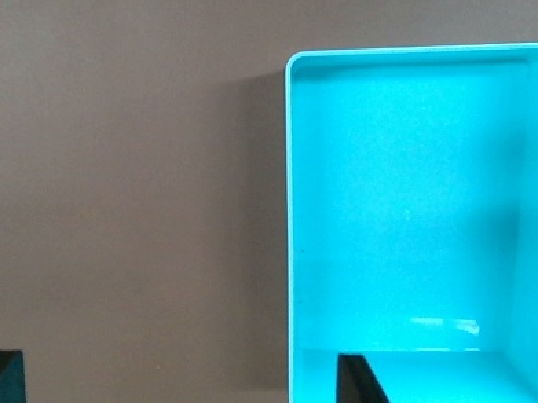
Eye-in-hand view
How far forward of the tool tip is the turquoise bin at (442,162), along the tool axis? 13.9 in
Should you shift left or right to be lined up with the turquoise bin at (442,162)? right
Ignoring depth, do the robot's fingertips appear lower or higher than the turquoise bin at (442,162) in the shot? lower
